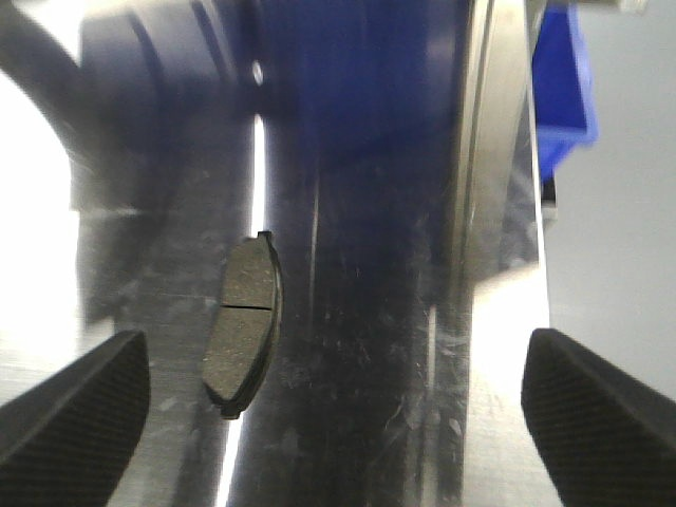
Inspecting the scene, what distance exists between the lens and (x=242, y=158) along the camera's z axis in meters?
0.377

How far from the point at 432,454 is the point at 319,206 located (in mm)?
167

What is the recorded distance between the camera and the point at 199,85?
1.364ft

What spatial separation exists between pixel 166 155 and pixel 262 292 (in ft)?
0.467

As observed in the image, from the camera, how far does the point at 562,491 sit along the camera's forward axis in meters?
0.105

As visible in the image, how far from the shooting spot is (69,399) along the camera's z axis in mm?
87

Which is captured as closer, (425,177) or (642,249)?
(425,177)

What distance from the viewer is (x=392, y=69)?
40.2 cm

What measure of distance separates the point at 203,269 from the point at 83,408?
0.253 meters

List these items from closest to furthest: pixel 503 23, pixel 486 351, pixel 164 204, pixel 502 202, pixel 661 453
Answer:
1. pixel 661 453
2. pixel 486 351
3. pixel 502 202
4. pixel 164 204
5. pixel 503 23

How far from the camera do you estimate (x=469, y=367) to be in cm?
29.5

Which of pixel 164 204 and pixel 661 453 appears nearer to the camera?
pixel 661 453

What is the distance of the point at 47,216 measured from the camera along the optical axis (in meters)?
0.371

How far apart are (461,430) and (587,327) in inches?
36.08

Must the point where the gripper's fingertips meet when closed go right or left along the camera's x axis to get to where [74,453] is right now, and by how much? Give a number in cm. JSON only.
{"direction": "left", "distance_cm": 4.4}

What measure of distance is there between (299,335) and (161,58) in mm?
268

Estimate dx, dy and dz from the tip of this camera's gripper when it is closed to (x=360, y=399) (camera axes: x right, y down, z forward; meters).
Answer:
(0.013, 0.062, 0.173)

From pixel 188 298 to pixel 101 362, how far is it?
240 millimetres

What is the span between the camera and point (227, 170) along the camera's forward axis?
14.72 inches

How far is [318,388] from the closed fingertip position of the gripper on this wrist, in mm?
187

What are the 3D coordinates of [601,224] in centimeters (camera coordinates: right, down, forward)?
(58.7, -2.6, 116.9)

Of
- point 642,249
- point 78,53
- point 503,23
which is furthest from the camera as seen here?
point 642,249

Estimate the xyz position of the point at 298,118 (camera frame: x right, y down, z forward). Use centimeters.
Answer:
(-2.9, -8.8, 39.0)

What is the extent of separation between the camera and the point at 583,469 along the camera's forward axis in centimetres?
9.7

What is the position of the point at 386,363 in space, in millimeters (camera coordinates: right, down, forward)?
(28, 73, 301)

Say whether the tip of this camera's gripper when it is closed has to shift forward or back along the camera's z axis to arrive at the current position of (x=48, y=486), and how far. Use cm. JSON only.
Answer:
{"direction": "back", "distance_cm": 4.0}
